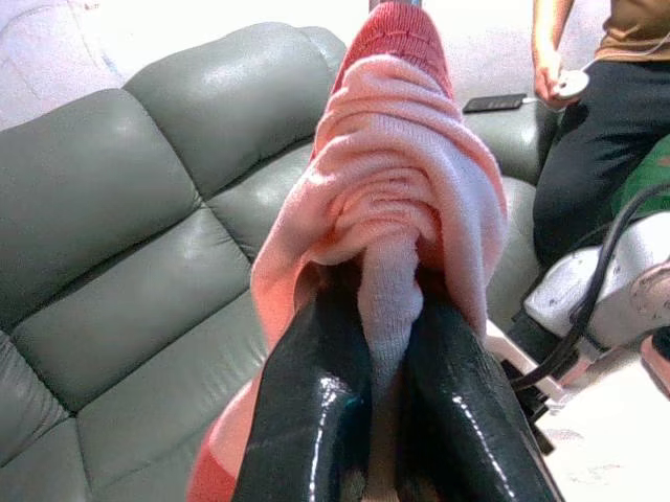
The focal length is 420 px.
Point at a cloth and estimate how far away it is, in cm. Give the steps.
Location: (399, 190)
Edge pixels: (283, 206), (484, 294)
Apparent size = sqrt((484 - 283)^2 + (294 - 206)^2) = 219 px
Actual size ≈ 4.1 cm
Distance from the camera = focal length * actual size / apparent size = 420 * 4.1 / 219 = 7.9 cm
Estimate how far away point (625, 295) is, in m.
0.239
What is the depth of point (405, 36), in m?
0.084
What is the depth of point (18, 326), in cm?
87.6
